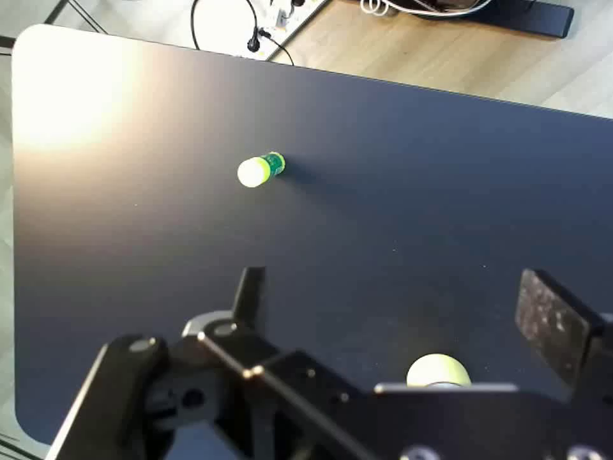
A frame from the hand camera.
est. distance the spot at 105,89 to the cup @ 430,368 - 58.6 cm
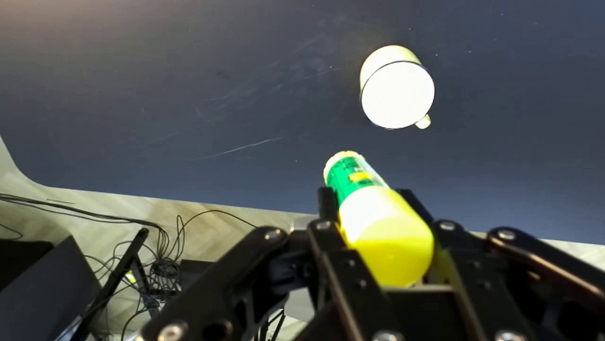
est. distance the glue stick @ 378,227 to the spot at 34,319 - 207.8 cm
